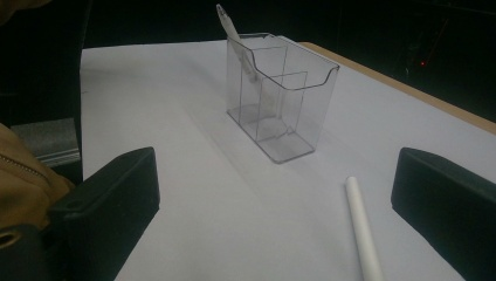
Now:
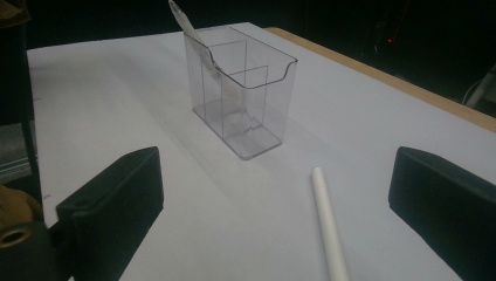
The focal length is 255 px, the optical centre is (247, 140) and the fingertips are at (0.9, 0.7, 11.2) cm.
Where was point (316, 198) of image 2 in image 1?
[350, 207]
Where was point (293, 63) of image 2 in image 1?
[334, 69]
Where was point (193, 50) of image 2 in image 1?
[235, 54]
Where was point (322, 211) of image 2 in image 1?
[357, 220]
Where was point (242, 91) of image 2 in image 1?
[278, 97]
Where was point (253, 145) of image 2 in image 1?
[285, 150]
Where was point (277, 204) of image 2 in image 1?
[309, 209]
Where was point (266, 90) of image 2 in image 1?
[302, 97]
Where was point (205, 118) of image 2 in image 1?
[239, 121]
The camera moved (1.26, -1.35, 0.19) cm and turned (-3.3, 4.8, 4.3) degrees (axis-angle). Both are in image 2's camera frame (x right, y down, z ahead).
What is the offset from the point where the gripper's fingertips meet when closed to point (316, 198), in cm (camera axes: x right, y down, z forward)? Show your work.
Match in image 1: (350, 207)
Lens distortion: small
With the camera's turn undone = (350, 207) rotated by (3.3, -4.8, -4.3) degrees = (329, 183)
Parallax in y = 183 - 198 = -15 px
Pixels from centre = 183 - 140 = 43 px
Depth = (focal length · move down - pixels from centre · move ahead) / parallax = (255 · (-1.35) - 43 · 0.19) / (-15) = (-344.25 - 8.17) / (-15) = -352.42 / (-15) = 23.5 cm
Right of the camera = (x - centre x) · depth / focal length = (316 - 247) · 23.5 / 255 = 6.4 cm
Down from the camera = (y - centre y) · depth / focal length = (198 - 140) · 23.5 / 255 = 5.3 cm
From the fingertips = (right, down, depth) - fingertips = (6.4, 5.3, 23.5) - (0.9, 0.7, 11.2) = (5.5, 4.6, 12.3) cm
Would closing now pinch that exact spot? no
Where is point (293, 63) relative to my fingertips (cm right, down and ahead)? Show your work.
Match in image 1: (334, 69)
Lens distortion: small
With the camera's turn undone = (334, 69) rotated by (3.3, -4.8, -4.3) degrees = (306, 49)
Parallax in y = 49 - 63 = -14 px
Pixels from centre = 49 - 140 = -91 px
Depth = (focal length · move down - pixels from centre · move ahead) / parallax = (255 · (-1.35) - (-91) · 0.19) / (-14) = (-344.25 - (-17.29)) / (-14) = -326.96 / (-14) = 23.4 cm
Right of the camera = (x - centre x) · depth / focal length = (293 - 247) · 23.4 / 255 = 4.2 cm
Down from the camera = (y - centre y) · depth / focal length = (63 - 140) · 23.4 / 255 = -7.1 cm
From the fingertips = (right, down, depth) - fingertips = (4.2, -7.1, 23.4) - (0.9, 0.7, 11.2) = (3.3, -7.8, 12.2) cm
Would closing now pinch that exact spot? no
